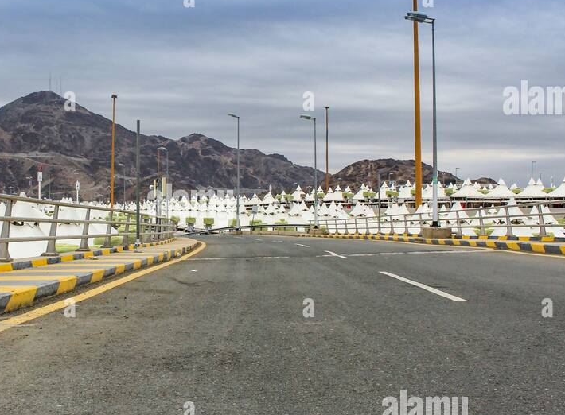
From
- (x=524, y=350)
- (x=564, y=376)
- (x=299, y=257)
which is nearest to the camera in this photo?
(x=564, y=376)

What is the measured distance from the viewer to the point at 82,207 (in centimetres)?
1458

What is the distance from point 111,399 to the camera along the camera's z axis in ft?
12.8

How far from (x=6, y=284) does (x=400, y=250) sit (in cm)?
1511

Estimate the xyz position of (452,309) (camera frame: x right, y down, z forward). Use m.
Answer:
(1.77, 1.08, 7.80)

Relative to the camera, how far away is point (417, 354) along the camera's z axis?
537cm

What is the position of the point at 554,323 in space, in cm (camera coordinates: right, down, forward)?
(247, 107, 691)

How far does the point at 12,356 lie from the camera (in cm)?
503

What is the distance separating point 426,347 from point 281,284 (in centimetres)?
532

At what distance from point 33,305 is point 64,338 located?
2512 mm

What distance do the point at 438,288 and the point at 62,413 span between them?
7.10 meters

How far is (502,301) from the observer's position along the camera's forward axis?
8.53m

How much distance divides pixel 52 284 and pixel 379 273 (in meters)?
5.79

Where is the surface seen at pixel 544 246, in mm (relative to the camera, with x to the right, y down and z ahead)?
(6780, 1038, 19789)

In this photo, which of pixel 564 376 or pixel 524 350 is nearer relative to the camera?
pixel 564 376

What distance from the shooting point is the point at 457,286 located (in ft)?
33.8

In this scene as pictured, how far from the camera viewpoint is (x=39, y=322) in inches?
264

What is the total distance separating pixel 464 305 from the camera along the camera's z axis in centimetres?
815

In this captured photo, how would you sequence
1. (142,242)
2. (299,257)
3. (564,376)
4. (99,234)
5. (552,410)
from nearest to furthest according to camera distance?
(552,410), (564,376), (99,234), (299,257), (142,242)

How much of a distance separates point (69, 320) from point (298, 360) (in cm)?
282

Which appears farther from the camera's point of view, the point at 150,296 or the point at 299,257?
the point at 299,257

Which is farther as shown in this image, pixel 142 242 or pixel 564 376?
pixel 142 242

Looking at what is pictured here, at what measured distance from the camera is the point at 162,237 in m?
31.6
